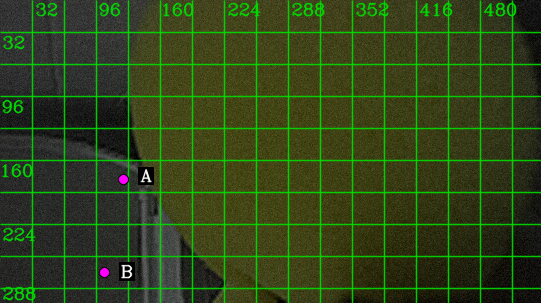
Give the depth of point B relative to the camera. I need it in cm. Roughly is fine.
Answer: Roughly 41 centimetres.
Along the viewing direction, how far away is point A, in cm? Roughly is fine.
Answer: I'd say 43 centimetres.
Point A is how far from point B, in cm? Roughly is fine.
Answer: It comes to 14 centimetres.
